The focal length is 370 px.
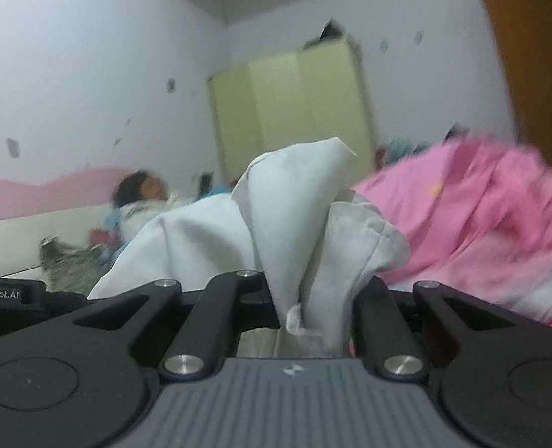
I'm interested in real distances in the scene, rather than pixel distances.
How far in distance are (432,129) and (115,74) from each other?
7.481 feet

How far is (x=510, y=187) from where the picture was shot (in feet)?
3.139

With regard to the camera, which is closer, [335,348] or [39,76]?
[335,348]

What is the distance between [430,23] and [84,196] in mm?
2694

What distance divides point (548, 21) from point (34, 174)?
3438mm

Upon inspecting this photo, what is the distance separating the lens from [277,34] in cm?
291.0

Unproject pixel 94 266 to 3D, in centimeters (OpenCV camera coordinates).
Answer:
(-67.8, 17.4, 127.8)

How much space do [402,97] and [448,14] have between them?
79.9cm

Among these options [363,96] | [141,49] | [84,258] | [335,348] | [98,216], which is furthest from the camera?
[363,96]

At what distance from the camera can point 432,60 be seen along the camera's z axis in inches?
98.81

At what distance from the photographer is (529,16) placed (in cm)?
196.6

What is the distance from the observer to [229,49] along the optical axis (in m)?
3.122

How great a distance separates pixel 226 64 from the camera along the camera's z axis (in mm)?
3104

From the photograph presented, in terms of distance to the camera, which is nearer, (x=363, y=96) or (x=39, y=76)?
(x=39, y=76)

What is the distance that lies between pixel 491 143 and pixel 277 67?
1.784 meters

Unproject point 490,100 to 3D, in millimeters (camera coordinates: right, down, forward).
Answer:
(1637, -909, 2400)

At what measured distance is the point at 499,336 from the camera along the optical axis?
63 millimetres

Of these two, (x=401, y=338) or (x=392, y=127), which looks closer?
(x=401, y=338)

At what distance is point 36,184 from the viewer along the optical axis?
1372mm

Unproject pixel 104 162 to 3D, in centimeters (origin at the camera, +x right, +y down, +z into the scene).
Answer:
(-90.6, -30.2, 180.4)

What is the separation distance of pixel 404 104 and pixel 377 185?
202.8cm

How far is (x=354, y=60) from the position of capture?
8.258ft

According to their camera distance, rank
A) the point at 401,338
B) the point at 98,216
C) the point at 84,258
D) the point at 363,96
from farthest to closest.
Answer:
the point at 363,96, the point at 98,216, the point at 84,258, the point at 401,338
